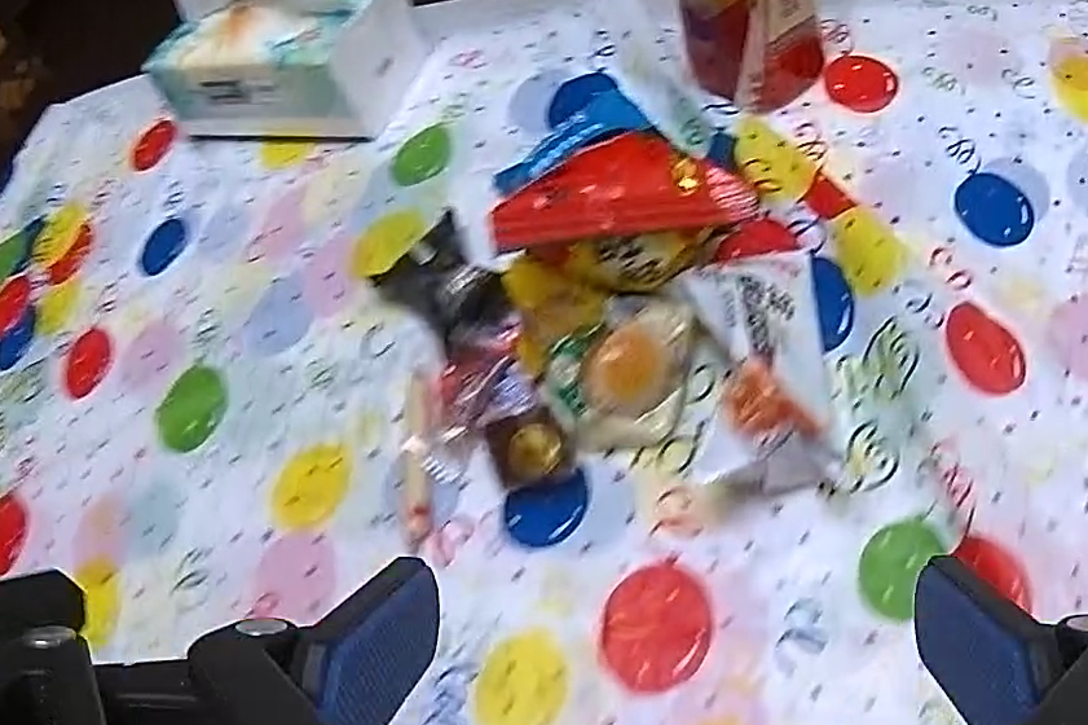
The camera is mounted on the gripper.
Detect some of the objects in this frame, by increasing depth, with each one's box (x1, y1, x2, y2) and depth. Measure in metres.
1. white snack packet: [674, 251, 846, 492]; 0.350 m
2. red snack packet: [489, 132, 759, 251]; 0.385 m
3. red snack packet: [709, 216, 802, 263]; 0.455 m
4. blue snack packet: [494, 85, 652, 195]; 0.480 m

